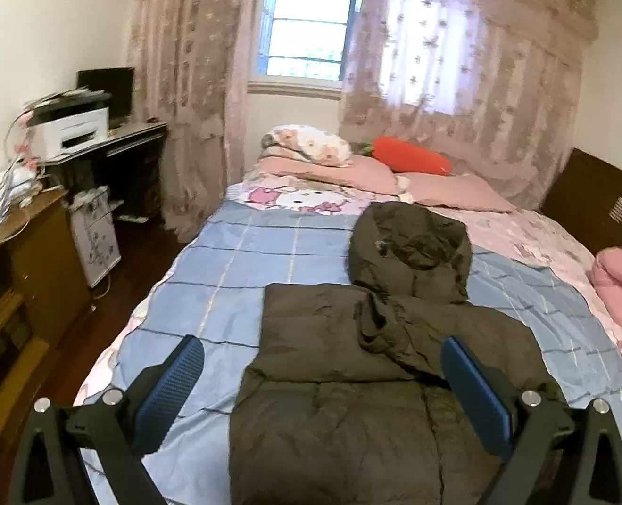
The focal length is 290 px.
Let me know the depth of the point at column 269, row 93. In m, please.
1.50 m.
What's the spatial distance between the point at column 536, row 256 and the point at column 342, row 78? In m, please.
1.41 m.
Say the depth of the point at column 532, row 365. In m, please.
0.42 m.
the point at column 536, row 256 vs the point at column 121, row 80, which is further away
The point at column 121, row 80.
